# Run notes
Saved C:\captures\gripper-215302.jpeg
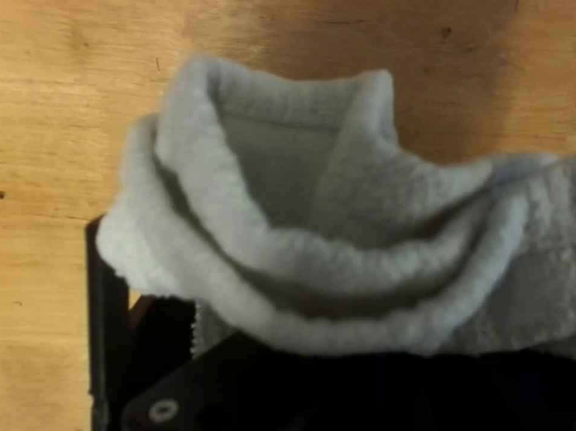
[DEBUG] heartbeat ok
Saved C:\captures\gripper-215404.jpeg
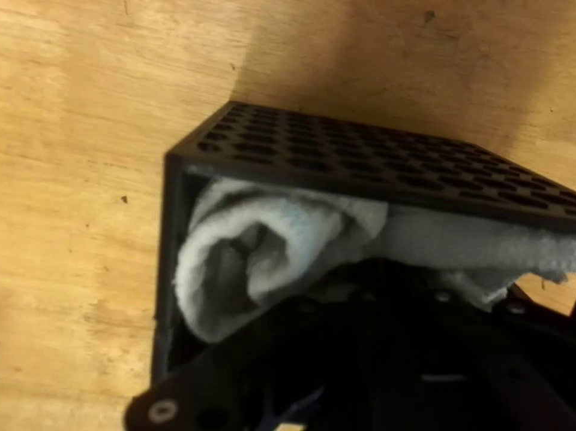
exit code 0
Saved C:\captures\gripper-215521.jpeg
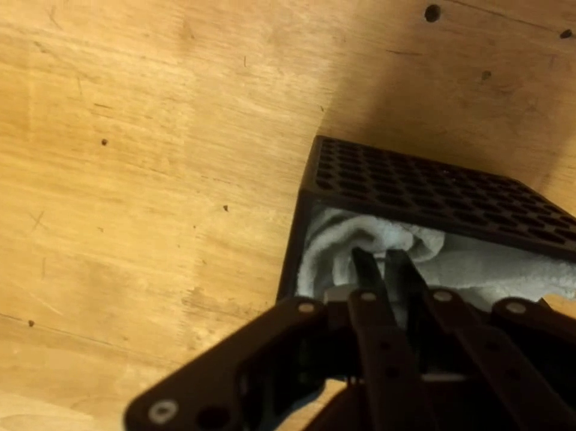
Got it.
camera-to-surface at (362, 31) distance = 10.4 inches
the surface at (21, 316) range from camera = 14.3 inches
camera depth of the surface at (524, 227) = 6.9 inches
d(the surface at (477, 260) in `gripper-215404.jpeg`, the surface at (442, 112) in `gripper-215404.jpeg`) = 4.9 inches
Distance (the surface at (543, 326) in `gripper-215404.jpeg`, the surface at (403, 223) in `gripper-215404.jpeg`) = 1.9 inches
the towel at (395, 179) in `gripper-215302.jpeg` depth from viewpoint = 3.2 inches
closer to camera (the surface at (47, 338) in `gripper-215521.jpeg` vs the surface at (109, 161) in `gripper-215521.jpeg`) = the surface at (109, 161) in `gripper-215521.jpeg`
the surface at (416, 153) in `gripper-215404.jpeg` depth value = 6.9 inches
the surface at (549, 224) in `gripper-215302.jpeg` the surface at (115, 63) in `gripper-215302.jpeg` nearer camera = the surface at (549, 224) in `gripper-215302.jpeg`
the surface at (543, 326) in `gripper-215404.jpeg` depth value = 4.3 inches
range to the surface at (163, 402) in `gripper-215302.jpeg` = 3.4 inches
